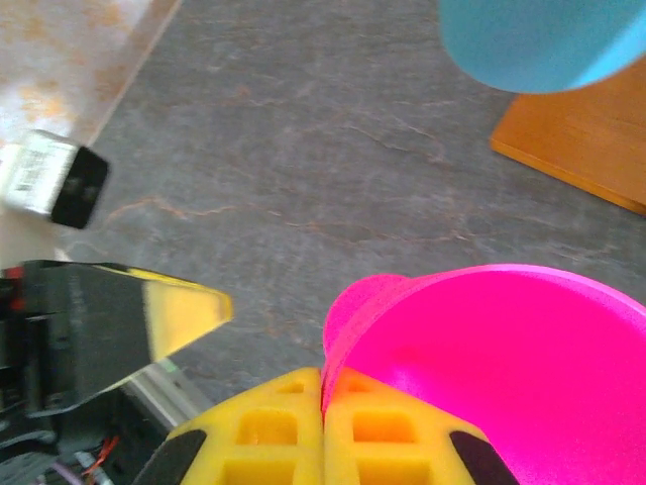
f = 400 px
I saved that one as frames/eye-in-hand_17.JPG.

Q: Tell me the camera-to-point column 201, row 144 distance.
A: 433 millimeters
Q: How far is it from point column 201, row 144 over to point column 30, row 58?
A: 249 millimeters
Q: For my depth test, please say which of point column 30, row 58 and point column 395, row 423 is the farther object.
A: point column 30, row 58
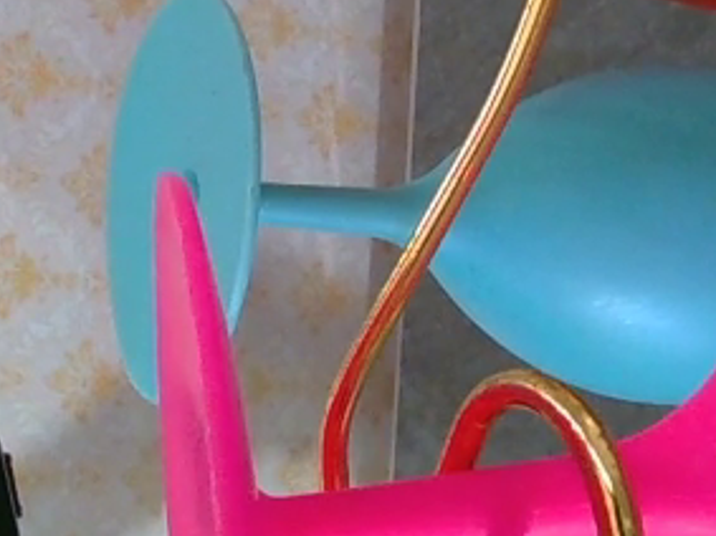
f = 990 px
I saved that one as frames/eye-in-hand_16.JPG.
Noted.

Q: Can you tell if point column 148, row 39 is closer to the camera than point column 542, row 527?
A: nope
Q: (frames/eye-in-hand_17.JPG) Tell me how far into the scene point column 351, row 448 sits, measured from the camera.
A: 60 millimeters
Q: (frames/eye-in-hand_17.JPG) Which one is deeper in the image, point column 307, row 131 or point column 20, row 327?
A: point column 307, row 131
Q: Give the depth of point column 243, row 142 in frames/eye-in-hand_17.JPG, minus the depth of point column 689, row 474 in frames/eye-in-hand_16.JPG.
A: 303 millimeters
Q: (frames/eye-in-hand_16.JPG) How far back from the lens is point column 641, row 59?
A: 555 millimeters
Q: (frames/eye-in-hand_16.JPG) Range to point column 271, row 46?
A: 780 millimeters
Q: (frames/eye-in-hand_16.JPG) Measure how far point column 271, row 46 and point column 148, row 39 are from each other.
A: 602 millimeters
